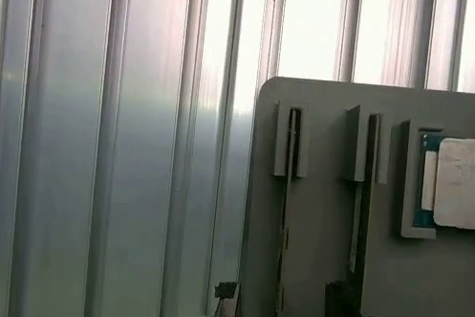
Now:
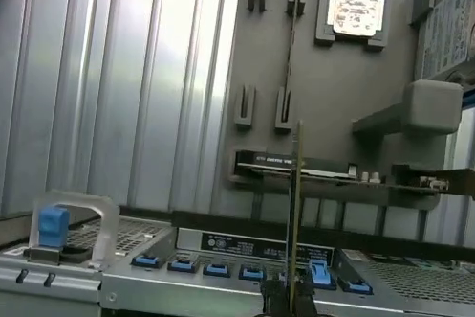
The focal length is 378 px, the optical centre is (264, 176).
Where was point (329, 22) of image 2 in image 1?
[425, 205]
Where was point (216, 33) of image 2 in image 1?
[214, 215]
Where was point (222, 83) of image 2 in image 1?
hidden
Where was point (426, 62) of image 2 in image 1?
out of view
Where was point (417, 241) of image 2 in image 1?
out of view
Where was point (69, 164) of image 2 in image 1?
out of view
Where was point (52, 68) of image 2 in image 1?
out of view
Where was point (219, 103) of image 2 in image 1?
out of view
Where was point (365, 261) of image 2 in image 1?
out of view
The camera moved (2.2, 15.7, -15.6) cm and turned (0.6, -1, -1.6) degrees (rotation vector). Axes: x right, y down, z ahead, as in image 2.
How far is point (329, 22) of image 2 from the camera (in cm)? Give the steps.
Same point in image 1: (425, 205)
Lens distortion: small
Corrected for the turn = (425, 205) rotated by (-0.6, 1, 1.6) degrees = (432, 214)
Parallax in y = 214 - 22 = 192 px
Pixels from centre = 214 - 176 = 38 px
Depth = (focal length * move down - pixels from centre * move ahead) / parallax = (378 * 15.7 - 38 * (-15.6)) / 192 = (5934.6 - (-592.8)) / 192 = 6527.4 / 192 = 34.0 cm
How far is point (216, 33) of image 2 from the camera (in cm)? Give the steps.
Same point in image 1: (214, 215)
Lens distortion: small
Corrected for the turn = (214, 215) rotated by (-0.6, 1, 1.6) degrees = (220, 218)
Parallax in y = 218 - 33 = 185 px
Pixels from centre = 218 - 176 = 42 px
Depth = (focal length * move down - pixels from centre * move ahead) / parallax = (378 * 15.7 - 42 * (-15.6)) / 185 = (5934.6 - (-655.2)) / 185 = 6589.8 / 185 = 35.6 cm
